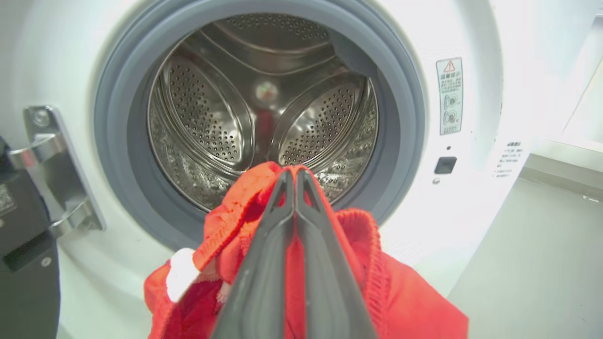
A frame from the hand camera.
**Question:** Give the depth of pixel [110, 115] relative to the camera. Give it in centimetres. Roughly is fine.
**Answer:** I'd say 20 centimetres.

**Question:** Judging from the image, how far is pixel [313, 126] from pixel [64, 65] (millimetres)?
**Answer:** Roughly 526 millimetres.

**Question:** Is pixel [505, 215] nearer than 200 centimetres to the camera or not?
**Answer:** yep

